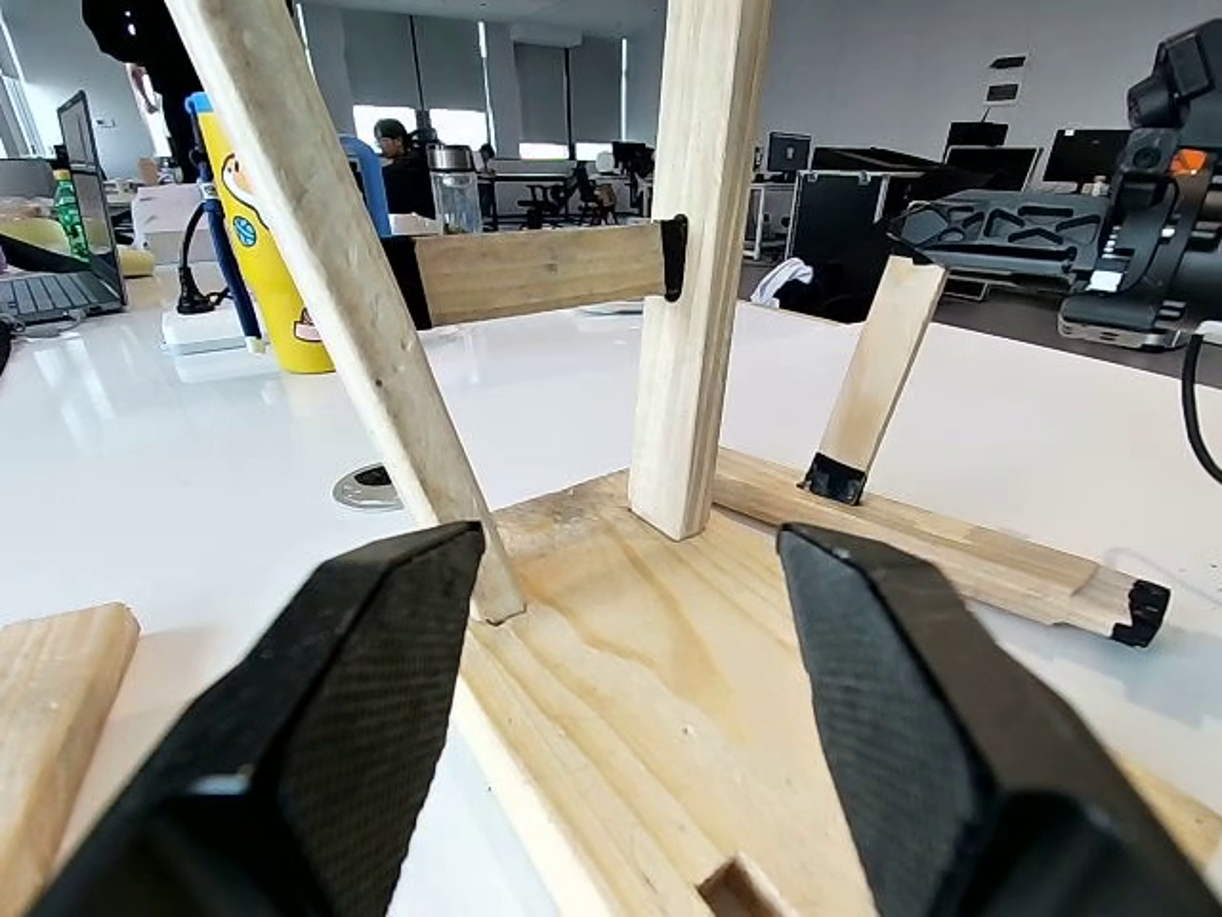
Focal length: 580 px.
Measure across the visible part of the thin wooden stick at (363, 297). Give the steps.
True size ≈ 2.4 cm
Opposite edges: (314, 320), (395, 283)
Size in the image = √((395 - 314)² + (320 - 283)²) = 89 px
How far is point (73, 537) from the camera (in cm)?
28.2
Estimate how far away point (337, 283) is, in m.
0.139
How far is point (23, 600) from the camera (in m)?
0.239
